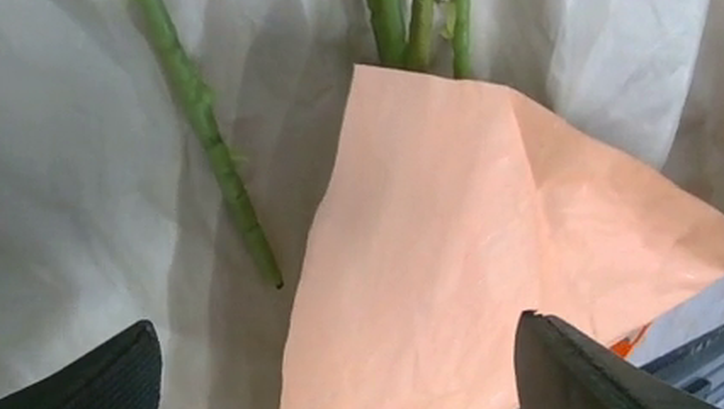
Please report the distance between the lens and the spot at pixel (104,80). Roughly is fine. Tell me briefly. The spot at pixel (104,80) is at a depth of 14 centimetres.
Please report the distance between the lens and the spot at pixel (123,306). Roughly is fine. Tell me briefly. The spot at pixel (123,306) is at a depth of 17 centimetres.
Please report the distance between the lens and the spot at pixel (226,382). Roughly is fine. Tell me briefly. The spot at pixel (226,382) is at a depth of 20 centimetres.
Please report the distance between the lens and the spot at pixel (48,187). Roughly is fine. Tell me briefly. The spot at pixel (48,187) is at a depth of 14 centimetres.
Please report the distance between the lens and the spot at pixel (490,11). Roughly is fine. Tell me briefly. The spot at pixel (490,11) is at a depth of 22 centimetres.
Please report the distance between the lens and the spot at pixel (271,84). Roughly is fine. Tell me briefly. The spot at pixel (271,84) is at a depth of 17 centimetres.
